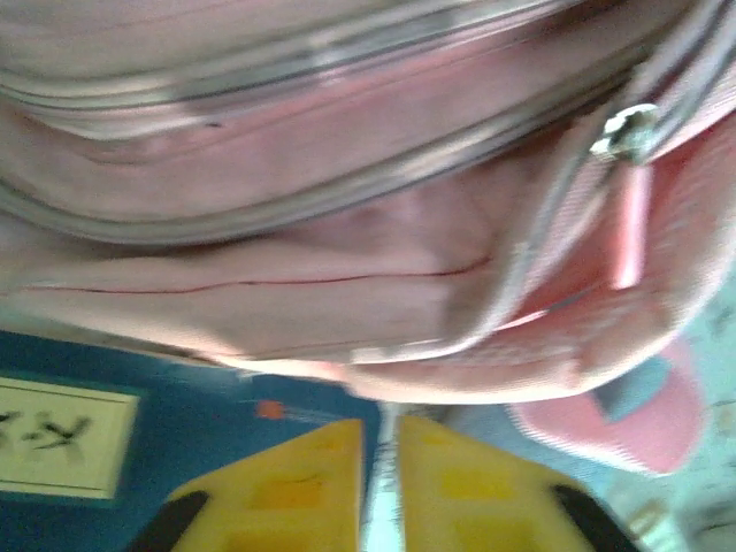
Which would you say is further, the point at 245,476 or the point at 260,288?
the point at 260,288

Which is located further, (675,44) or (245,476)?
(675,44)

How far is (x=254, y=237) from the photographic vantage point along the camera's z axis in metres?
0.115

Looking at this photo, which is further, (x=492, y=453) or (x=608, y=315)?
(x=608, y=315)

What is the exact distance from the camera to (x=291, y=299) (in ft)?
0.363

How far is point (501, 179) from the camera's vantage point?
0.113 metres

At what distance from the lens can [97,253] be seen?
0.381ft

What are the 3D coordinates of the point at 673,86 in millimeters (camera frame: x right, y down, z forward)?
(64, -41, 95)

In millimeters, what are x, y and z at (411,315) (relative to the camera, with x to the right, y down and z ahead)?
(9, 9, 108)

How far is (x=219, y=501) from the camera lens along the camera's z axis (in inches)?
2.49

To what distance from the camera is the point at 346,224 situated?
116mm

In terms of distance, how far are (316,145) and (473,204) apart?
4.2cm

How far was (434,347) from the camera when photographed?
10.6cm

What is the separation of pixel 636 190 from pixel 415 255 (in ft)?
0.173

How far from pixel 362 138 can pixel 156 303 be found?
0.066 metres

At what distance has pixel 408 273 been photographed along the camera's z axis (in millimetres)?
112

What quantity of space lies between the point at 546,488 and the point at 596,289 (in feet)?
0.193
